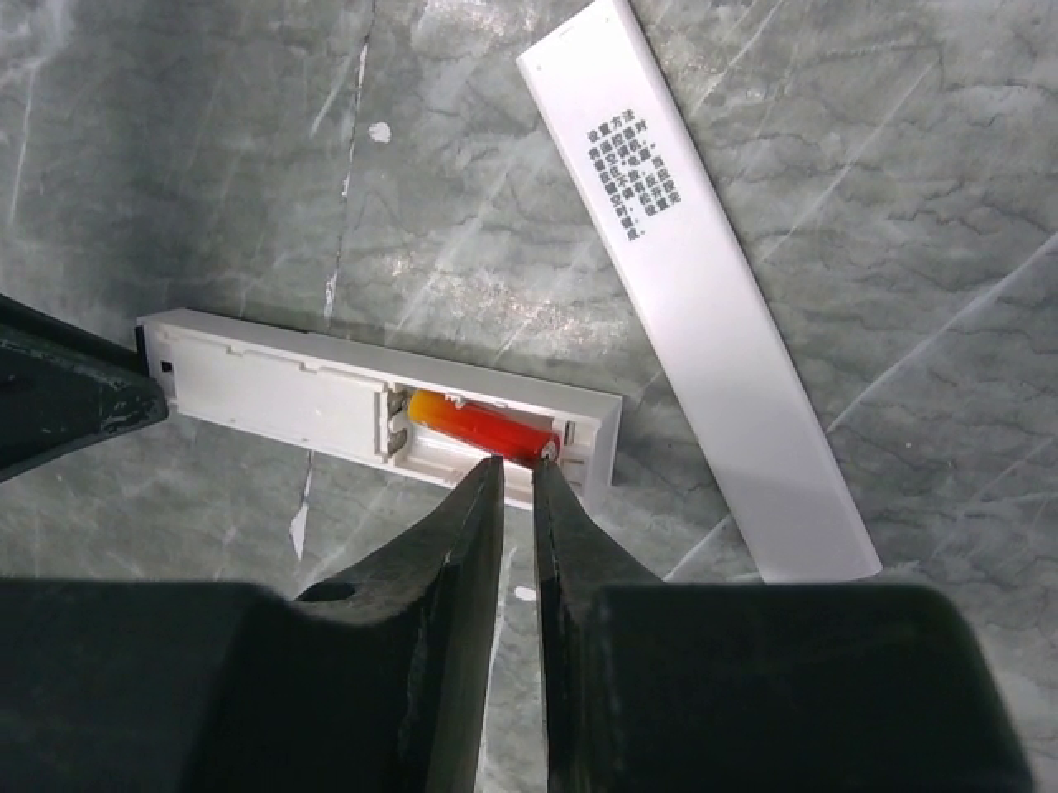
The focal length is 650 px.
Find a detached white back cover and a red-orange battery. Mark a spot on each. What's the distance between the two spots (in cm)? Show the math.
Detached white back cover: at (592, 75), depth ≈ 14.7 cm
Red-orange battery: at (475, 425), depth ≈ 15.9 cm
Gap in the image plane ≈ 8.5 cm
Depth gap = 15.9 − 14.7 = 1.2 cm
Distance = √(gap in the image plane² + depth gap²) = √(8.5² + 1.2²) = 8.6 cm
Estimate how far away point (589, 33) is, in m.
0.145
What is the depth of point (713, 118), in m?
0.147
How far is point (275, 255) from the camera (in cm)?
20.1
